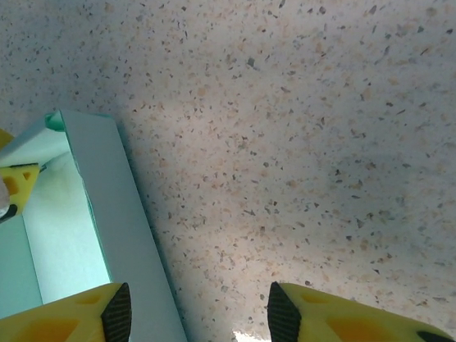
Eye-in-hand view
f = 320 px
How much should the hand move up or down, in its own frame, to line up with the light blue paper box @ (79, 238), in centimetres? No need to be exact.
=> 4 cm down
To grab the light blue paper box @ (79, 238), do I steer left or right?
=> Left
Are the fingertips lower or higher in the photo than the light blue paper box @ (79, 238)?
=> Lower
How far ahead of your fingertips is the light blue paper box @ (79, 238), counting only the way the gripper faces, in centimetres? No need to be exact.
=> 9 cm
